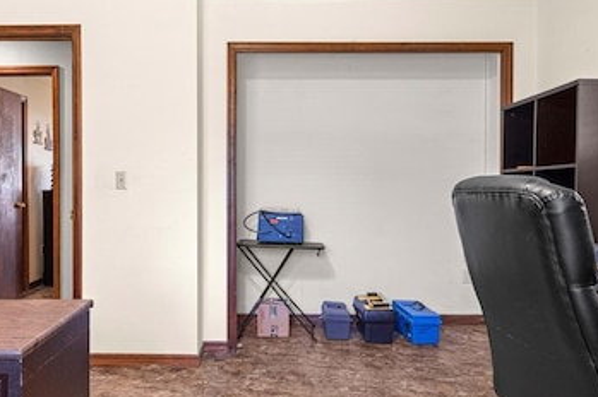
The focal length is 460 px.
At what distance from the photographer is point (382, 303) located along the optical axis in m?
3.72

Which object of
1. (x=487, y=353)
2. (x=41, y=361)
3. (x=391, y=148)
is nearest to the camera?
(x=41, y=361)

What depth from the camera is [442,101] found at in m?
4.10

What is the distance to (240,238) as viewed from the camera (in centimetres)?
402

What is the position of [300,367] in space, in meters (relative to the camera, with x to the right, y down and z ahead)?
(-0.01, 1.11, 3.07)

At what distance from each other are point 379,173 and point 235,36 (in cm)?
173

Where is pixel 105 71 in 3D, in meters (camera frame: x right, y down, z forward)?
(-1.30, -0.85, 2.92)

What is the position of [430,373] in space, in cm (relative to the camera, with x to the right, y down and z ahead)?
(82, 111, 302)

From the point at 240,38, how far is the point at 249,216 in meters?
1.53

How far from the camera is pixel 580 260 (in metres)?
1.06

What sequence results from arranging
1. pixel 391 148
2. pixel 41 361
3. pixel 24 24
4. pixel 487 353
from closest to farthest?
pixel 41 361
pixel 24 24
pixel 487 353
pixel 391 148

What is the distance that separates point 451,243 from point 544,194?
3.24 metres

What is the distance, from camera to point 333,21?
3.28 meters

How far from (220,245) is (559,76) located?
2.55 metres

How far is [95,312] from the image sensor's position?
2964 mm

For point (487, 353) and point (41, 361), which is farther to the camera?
point (487, 353)

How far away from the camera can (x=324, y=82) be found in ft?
13.2

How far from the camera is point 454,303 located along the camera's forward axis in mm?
4139

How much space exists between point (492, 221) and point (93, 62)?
2713mm

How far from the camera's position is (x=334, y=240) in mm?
4104

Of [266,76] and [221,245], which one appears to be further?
[266,76]

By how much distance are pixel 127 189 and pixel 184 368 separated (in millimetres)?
1238

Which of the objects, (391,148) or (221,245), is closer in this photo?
(221,245)
